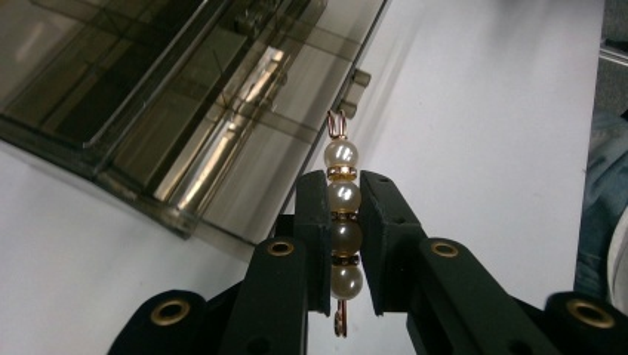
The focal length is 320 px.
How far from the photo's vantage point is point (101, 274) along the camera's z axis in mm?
201

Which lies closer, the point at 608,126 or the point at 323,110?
the point at 323,110

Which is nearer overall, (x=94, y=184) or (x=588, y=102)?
(x=94, y=184)

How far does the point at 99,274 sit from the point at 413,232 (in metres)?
0.208

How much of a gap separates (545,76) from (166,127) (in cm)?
30.3

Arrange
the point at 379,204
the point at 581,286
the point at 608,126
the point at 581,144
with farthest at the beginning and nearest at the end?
the point at 608,126
the point at 581,286
the point at 581,144
the point at 379,204

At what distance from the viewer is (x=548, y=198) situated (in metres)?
0.232

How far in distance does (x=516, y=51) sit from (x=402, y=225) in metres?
0.292

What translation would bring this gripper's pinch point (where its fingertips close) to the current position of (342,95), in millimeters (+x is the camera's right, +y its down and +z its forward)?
(7, -56, 77)

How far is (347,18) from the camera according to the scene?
0.294 m

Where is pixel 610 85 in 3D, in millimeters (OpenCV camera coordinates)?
(1005, -315, 1082)

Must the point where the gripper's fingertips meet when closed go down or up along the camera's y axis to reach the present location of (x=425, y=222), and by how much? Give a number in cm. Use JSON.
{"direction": "down", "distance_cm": 2.4}

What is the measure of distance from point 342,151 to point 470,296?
52mm

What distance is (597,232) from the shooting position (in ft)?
1.062

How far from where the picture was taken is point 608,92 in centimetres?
107.3

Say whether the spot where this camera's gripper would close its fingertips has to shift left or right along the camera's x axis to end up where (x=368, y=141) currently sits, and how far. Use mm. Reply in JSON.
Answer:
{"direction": "right", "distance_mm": 32}

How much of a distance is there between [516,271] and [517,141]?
10.1 cm

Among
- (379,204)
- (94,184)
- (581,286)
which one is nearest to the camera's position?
(379,204)

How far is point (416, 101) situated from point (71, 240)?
0.268 metres

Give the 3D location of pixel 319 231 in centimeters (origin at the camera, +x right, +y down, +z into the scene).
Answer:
(0.1, 1.2, 7.5)

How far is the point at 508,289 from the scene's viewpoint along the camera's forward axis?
0.208 metres

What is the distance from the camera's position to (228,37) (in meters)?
0.164

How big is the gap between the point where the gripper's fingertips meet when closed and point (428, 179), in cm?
14.3

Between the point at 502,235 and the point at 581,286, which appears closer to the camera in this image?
the point at 502,235

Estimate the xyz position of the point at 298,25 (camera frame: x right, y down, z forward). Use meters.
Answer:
(-0.014, -0.132, 0.278)

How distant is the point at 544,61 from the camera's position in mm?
280

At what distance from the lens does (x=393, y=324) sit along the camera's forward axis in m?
0.199
